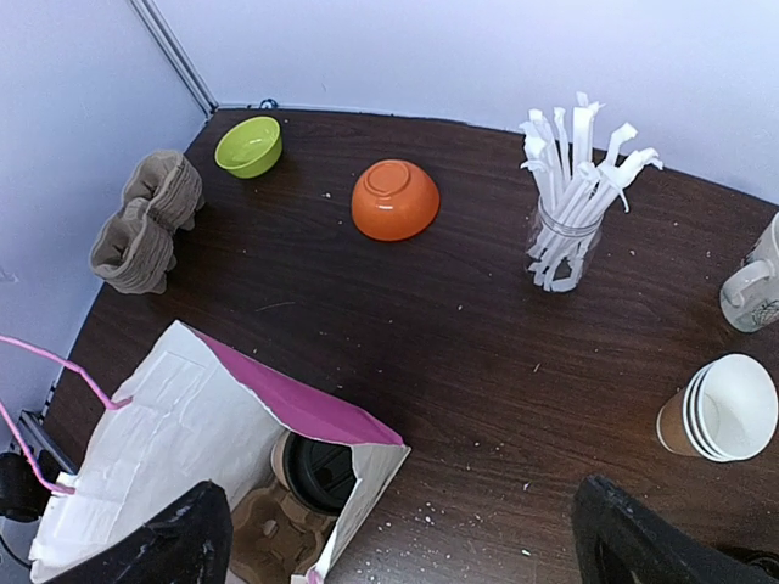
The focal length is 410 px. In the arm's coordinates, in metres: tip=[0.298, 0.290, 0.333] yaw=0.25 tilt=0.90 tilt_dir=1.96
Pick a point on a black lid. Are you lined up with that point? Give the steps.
Black lid: at (318, 467)
Where the gripper would land if lowered vertically: (459, 491)
Error right in the picture ~ -0.097 m
Error up in the picture ~ 0.021 m
Picture right, in the arm's axes = (cos(yaw), sin(yaw)) = (cos(0.25), sin(0.25)) = (0.969, 0.247)
Picture up, in the arm's axes = (-sin(yaw), cos(yaw)) = (-0.247, 0.969)
Move = error right * picture right + error up * picture up = -0.097 * (0.969, 0.247) + 0.021 * (-0.247, 0.969) = (-0.099, -0.004) m
Target = tip + move = (0.298, 0.290) + (-0.099, -0.004) = (0.199, 0.286) m
Length of the move = sqrt((-0.099)**2 + (-0.004)**2) = 0.099 m
Lined up (within 0.02 m)? 0.099 >= 0.02, so no
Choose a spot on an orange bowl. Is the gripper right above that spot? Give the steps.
Orange bowl: at (396, 200)
Where the gripper would land if lowered vertically: (459, 491)
Error right in the picture ~ -0.049 m
Error up in the picture ~ 0.325 m
Picture right, in the arm's axes = (cos(yaw), sin(yaw)) = (cos(0.25), sin(0.25)) = (0.969, 0.247)
Picture up, in the arm's axes = (-sin(yaw), cos(yaw)) = (-0.247, 0.969)
Move = error right * picture right + error up * picture up = -0.049 * (0.969, 0.247) + 0.325 * (-0.247, 0.969) = (-0.128, 0.303) m
Target = tip + move = (0.298, 0.290) + (-0.128, 0.303) = (0.170, 0.593) m
Length of the move = sqrt((-0.128)**2 + 0.303**2) = 0.329 m
Lined up (within 0.02 m)? 0.329 >= 0.02, so no
